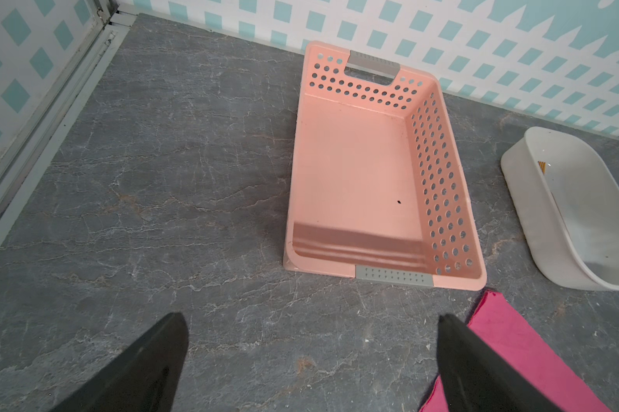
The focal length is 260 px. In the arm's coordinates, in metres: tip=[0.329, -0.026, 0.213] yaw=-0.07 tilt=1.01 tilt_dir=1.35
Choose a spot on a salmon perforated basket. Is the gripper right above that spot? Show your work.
Salmon perforated basket: at (440, 182)
Going straight down, the gripper lands at: (259, 339)
Offset right in the picture ≈ 0.222 m
Offset up in the picture ≈ 0.173 m
Picture right, in the arm's axes = (cos(yaw), sin(yaw)) = (cos(-0.07), sin(-0.07)) = (0.998, -0.070)
Picture up, in the arm's axes = (-sin(yaw), cos(yaw)) = (0.070, 0.998)
Move = offset right · picture right + offset up · picture up = 0.222 · (0.998, -0.070) + 0.173 · (0.070, 0.998) = (0.234, 0.157) m
New position = tip + move = (0.329, -0.026) + (0.234, 0.157) = (0.563, 0.131) m
Length of the move = √(0.234² + 0.157²) = 0.282 m
Lined up (within 0.02 m)? 0.282 ≥ 0.02, so no
